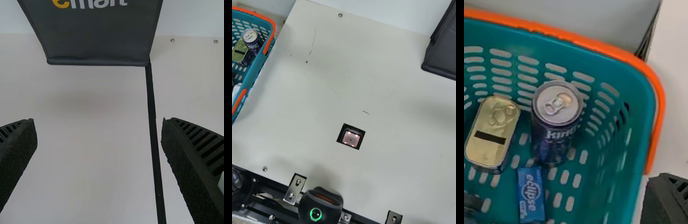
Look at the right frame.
The breadth of the small blue pack @ column 530, row 194 is about 0.035 m.
From the camera's viewpoint, the closer of the basket @ column 630, row 177 and the can @ column 555, row 124 is the basket.
Measured from the camera, the flat gold tin @ column 491, row 131 is 0.507 m away.
To fit around the flat gold tin @ column 491, row 131, the fingers should spread 0.055 m.
The estimated length of the flat gold tin @ column 491, row 131 is 0.102 m.
From one end to the other, the small blue pack @ column 530, row 194 is roughly 0.074 m.
distance from the basket @ column 630, row 177 to the small blue pack @ column 530, row 194 is roughly 0.191 m
The distance between the lens and the small blue pack @ column 530, row 194 is 0.505 m.
